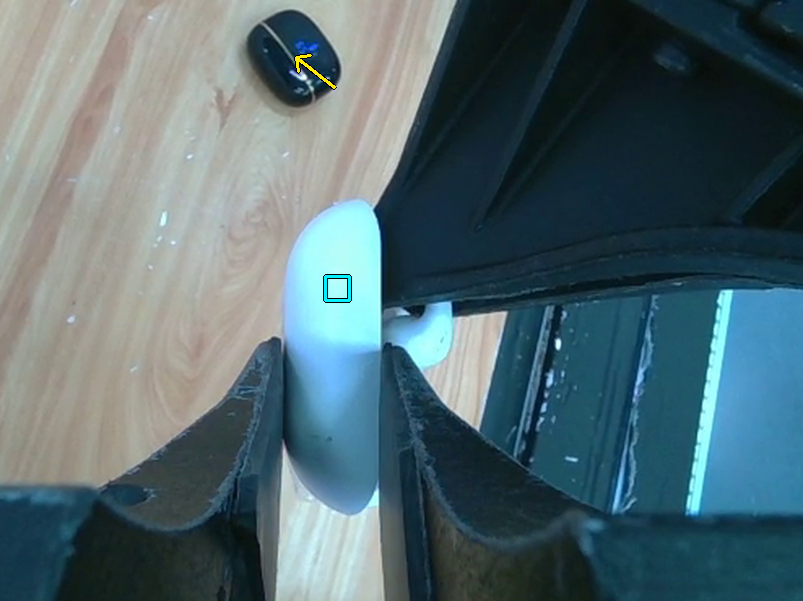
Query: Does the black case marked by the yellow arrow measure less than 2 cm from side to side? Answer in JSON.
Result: {"estimate": false}
